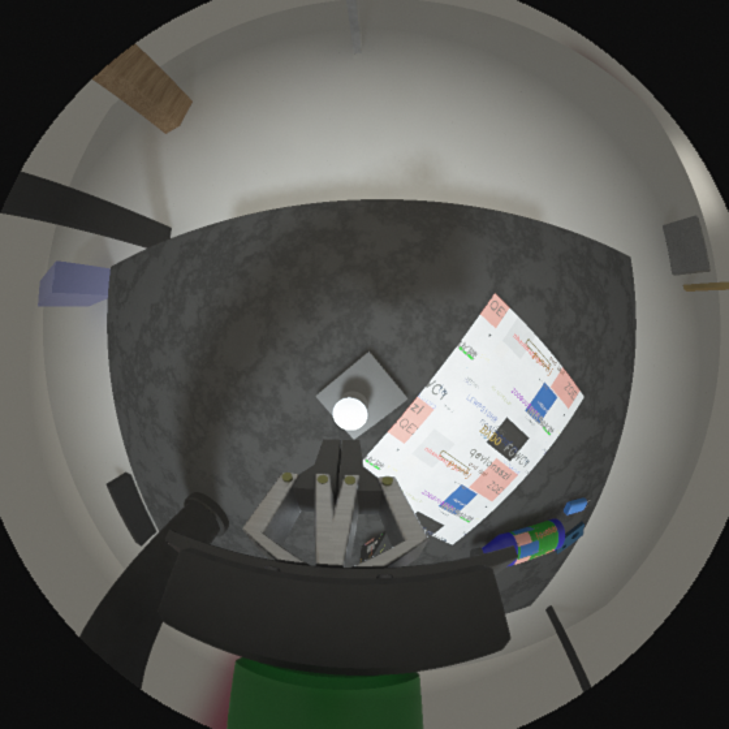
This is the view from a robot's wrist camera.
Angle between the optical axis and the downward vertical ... 8°
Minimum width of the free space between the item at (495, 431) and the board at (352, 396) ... 0.9 centimeters
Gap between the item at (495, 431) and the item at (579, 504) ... 14.3 centimeters
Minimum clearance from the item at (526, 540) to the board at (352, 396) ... 25.8 centimeters
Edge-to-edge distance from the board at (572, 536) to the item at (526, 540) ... 6.2 centimeters
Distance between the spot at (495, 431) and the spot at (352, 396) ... 18.3 centimeters
